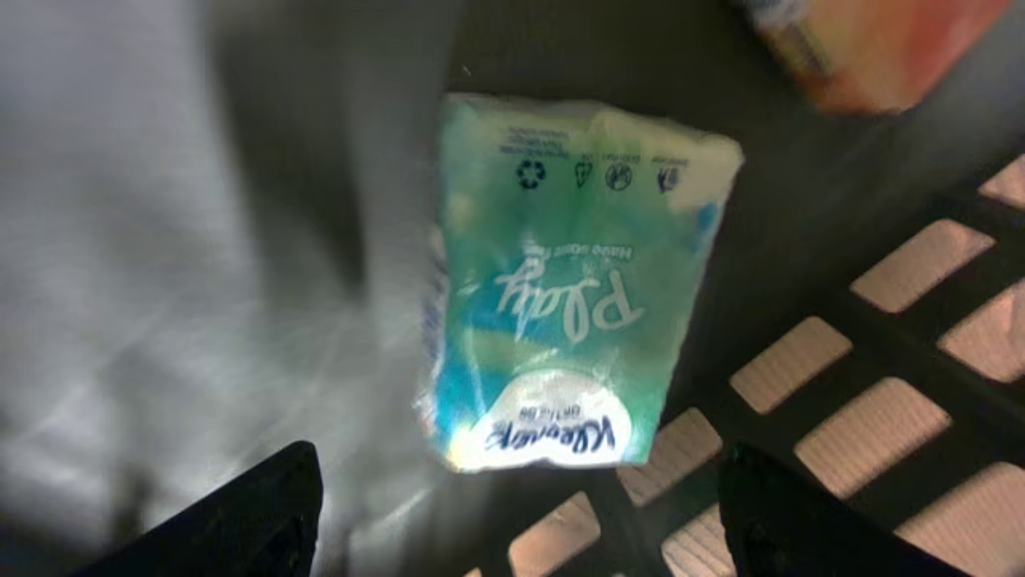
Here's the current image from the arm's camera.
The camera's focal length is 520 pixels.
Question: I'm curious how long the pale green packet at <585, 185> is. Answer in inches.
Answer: 2.9 in

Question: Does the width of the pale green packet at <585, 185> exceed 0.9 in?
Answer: yep

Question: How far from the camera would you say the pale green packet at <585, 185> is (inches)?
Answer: 3.4 in

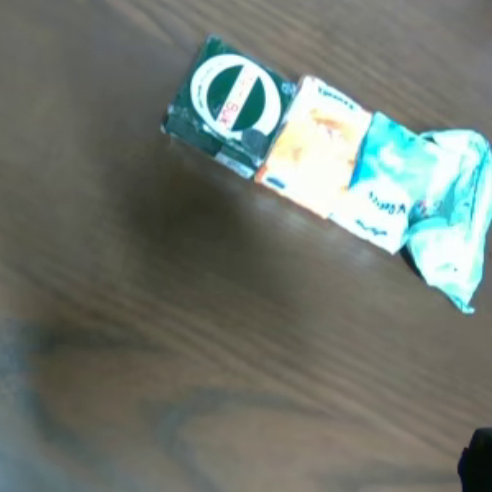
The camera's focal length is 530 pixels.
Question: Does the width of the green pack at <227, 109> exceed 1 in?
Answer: yep

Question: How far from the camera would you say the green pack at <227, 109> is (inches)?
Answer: 12.0 in

